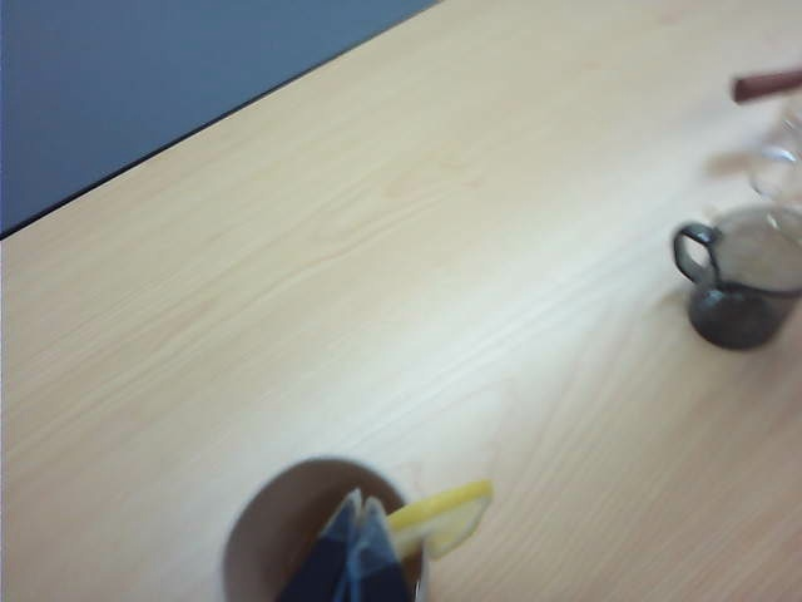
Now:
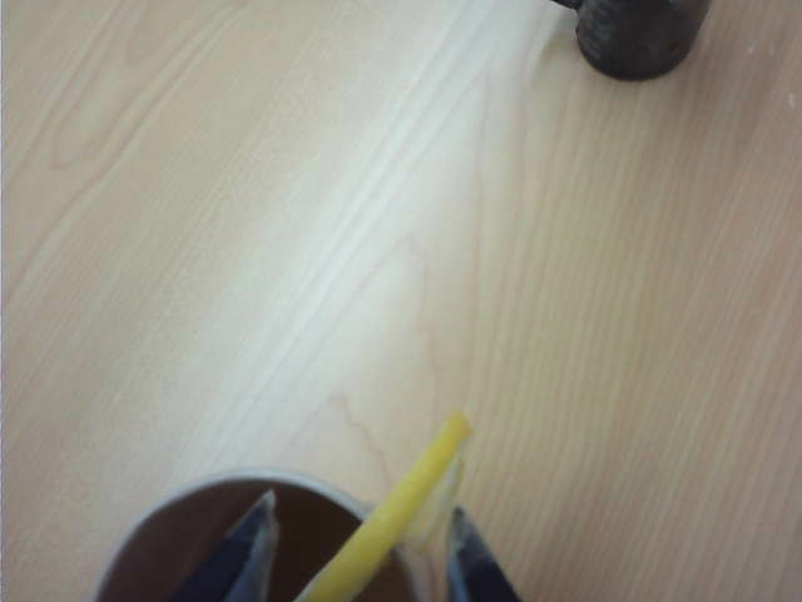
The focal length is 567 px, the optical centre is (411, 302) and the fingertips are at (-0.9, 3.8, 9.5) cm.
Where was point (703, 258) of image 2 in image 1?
[715, 491]
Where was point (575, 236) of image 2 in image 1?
[628, 432]
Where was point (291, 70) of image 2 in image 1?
[481, 241]
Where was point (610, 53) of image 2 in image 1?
[705, 321]
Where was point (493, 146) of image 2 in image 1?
[596, 346]
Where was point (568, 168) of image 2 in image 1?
[643, 384]
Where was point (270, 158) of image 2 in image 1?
[441, 291]
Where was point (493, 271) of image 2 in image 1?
[558, 430]
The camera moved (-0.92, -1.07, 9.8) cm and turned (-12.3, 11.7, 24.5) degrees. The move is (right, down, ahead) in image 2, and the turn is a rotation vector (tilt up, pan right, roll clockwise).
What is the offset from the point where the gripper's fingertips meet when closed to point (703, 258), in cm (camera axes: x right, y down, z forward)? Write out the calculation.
Same point in image 1: (715, 491)
Lens distortion: small
Without the rotation = (715, 491) rotated by (12.3, -11.7, -24.5) degrees = (596, 253)
Parallax in x = 596 - 703 = -107 px
Pixels from centre = 596 - 411 = 185 px
Depth = (focal length * move right - pixels from centre * move ahead) / parallax = (567 * (-0.92) - 185 * 9.8) / (-107) = (-521.64 - 1813) / (-107) = -2334.64 / (-107) = 21.8 cm
Right of the camera = (x - centre x) * depth / focal length = (703 - 411) * 21.8 / 567 = 11.2 cm
Down from the camera = (y - centre y) * depth / focal length = (258 - 302) * 21.8 / 567 = -1.7 cm
Offset = (right, down, depth) - fingertips = (11.2, -1.7, 21.8) - (-0.9, 3.8, 9.5) = (12.1, -5.5, 12.3) cm
Between the fingers? no
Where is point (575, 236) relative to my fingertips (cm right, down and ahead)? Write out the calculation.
Same point in image 1: (628, 432)
Lens distortion: small
Without the rotation = (628, 432) rotated by (12.3, -11.7, -24.5) degrees = (511, 237)
Parallax in x = 511 - 575 = -64 px
Pixels from centre = 511 - 411 = 100 px
Depth = (focal length * move right - pixels from centre * move ahead) / parallax = (567 * (-0.92) - 100 * 9.8) / (-64) = (-521.64 - 980) / (-64) = -1501.64 / (-64) = 23.5 cm
Right of the camera = (x - centre x) * depth / focal length = (575 - 411) * 23.5 / 567 = 6.8 cm
Down from the camera = (y - centre y) * depth / focal length = (236 - 302) * 23.5 / 567 = -2.7 cm
Offset = (right, down, depth) - fingertips = (6.8, -2.7, 23.5) - (-0.9, 3.8, 9.5) = (7.7, -6.5, 14.0) cm
Between the fingers? no
